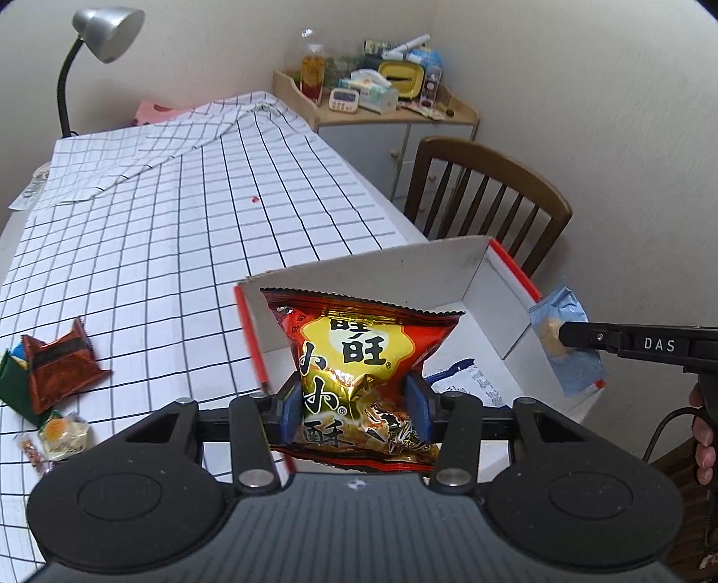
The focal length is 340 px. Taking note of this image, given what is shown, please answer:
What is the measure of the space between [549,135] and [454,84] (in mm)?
423

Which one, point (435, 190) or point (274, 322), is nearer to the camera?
point (274, 322)

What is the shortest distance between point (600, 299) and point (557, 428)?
3.248ft

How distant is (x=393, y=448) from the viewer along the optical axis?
0.13 meters

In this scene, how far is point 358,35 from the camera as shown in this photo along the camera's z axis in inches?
34.44

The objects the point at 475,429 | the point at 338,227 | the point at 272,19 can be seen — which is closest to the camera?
the point at 475,429

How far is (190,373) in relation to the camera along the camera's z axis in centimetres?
31.7

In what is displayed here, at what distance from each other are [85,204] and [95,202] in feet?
0.09

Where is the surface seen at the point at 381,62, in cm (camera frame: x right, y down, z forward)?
(8.0, -74.3, 86.2)

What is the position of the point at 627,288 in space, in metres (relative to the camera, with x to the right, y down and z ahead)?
(0.759, -0.031, 0.716)

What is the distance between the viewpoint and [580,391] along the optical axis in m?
0.21

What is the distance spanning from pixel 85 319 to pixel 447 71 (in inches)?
51.04

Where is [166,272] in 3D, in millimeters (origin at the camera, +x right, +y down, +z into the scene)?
(-256, -36, 402)

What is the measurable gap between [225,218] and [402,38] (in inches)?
39.73

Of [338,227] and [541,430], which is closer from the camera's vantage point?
[541,430]

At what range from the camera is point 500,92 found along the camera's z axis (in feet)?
2.84

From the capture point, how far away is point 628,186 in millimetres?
629

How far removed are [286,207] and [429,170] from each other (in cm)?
56.4

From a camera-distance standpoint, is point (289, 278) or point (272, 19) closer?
point (289, 278)

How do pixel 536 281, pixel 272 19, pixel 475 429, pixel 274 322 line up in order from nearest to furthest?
pixel 475 429 < pixel 274 322 < pixel 272 19 < pixel 536 281

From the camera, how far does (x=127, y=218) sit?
466 millimetres

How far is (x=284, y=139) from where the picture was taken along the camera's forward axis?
27.48 inches

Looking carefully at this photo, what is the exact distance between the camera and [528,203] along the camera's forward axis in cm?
81.8
